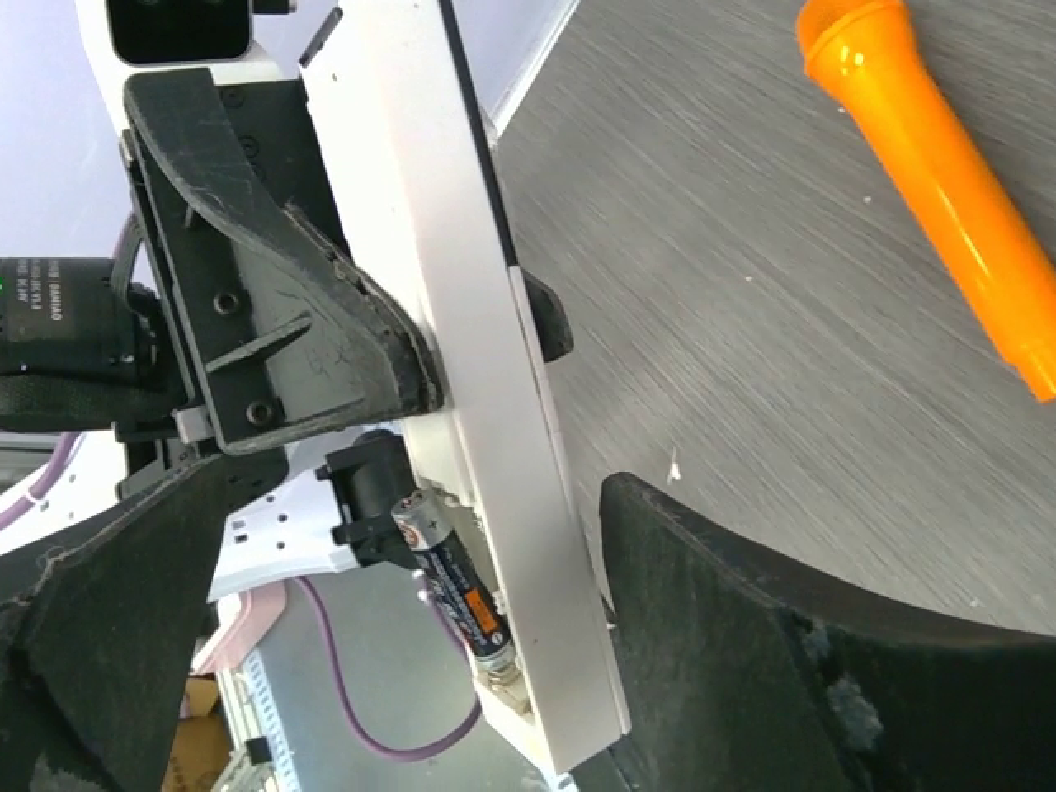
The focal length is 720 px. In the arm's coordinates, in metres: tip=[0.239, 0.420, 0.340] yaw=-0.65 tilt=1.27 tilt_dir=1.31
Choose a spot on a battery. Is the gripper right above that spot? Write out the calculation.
Battery: pixel (462, 594)
Spot straight below the gripper: (419, 479)
Error right in the picture: about 0.006 m
Error up in the picture: about -0.023 m
Picture right, in the arm's axes = (cos(yaw), sin(yaw)) = (cos(-0.65), sin(-0.65)) = (0.796, -0.605)
Picture up, in the arm's axes = (-sin(yaw), cos(yaw)) = (0.605, 0.796)
Move = error right * picture right + error up * picture up = 0.006 * (0.796, -0.605) + (-0.023) * (0.605, 0.796) = (-0.009, -0.022) m
Goal = tip + move = (0.239, 0.420) + (-0.009, -0.022) = (0.230, 0.398) m
Distance to move = sqrt((-0.009)^2 + (-0.022)^2) = 0.024 m
Lined up (within 0.02 m)? 0.024 >= 0.02, so no
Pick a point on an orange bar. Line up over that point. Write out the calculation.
Orange bar: pixel (865, 66)
Spot straight below the gripper: (419, 479)
Error right in the picture: about 0.017 m
Error up in the picture: about 0.218 m
Picture right, in the arm's axes = (cos(yaw), sin(yaw)) = (cos(-0.65), sin(-0.65)) = (0.796, -0.605)
Picture up, in the arm's axes = (-sin(yaw), cos(yaw)) = (0.605, 0.796)
Move = error right * picture right + error up * picture up = 0.017 * (0.796, -0.605) + 0.218 * (0.605, 0.796) = (0.145, 0.163) m
Goal = tip + move = (0.239, 0.420) + (0.145, 0.163) = (0.384, 0.583) m
Distance to move = sqrt(0.145^2 + 0.163^2) = 0.218 m
Lined up already (within 0.02 m)? 0.218 >= 0.02, so no
